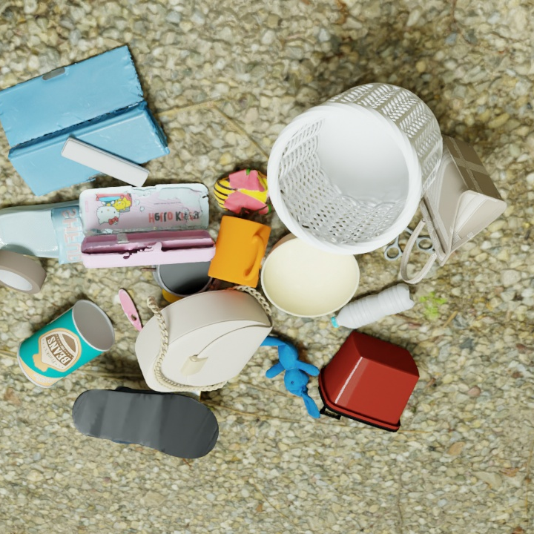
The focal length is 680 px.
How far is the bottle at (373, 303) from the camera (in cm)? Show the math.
Opposite edges: (332, 323), (410, 294)
Real size ≈ 13.9 cm
Size in the image = √((410 - 332)² + (323 - 294)²) = 83 px
Depth = focal length · real size / size in the image = 680 · 13.9 / 83 = 113.9 cm
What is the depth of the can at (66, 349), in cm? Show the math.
Opposite edges: (24, 375), (106, 314)
Real size ≈ 17.9 cm
Size in the image = √((106 - 24)² + (375 - 314)²) = 102 px
Depth = focal length · real size / size in the image = 680 · 17.9 / 102 = 119.3 cm
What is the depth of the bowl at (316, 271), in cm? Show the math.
Opposite edges: (263, 264), (353, 295)
Real size ≈ 15.3 cm
Size in the image = √((353 - 263)² + (295 - 264)²) = 95 px
Depth = focal length · real size / size in the image = 680 · 15.3 / 95 = 109.5 cm
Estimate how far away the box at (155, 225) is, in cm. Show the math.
Opposite edges: (80, 248), (214, 240)
Real size ≈ 20.3 cm
Size in the image = √((214 - 80)² + (248 - 240)²) = 134 px
Depth = focal length · real size / size in the image = 680 · 20.3 / 134 = 103.0 cm
